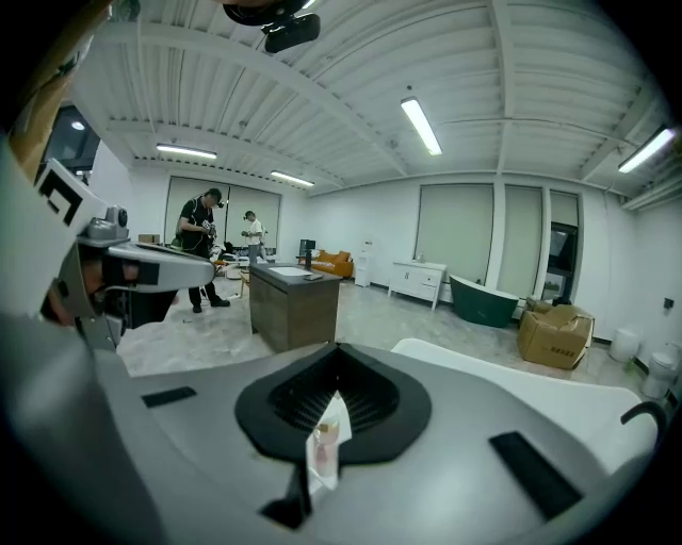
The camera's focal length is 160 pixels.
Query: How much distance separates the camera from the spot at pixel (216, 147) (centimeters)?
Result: 229.5 cm
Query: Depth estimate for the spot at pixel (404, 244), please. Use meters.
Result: 3.328 m
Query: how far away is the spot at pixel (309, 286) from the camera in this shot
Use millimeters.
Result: 1033 mm
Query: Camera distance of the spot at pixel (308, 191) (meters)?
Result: 5.176 m
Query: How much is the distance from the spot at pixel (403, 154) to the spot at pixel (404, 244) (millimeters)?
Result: 1797 mm
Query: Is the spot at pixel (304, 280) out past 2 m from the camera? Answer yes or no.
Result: No
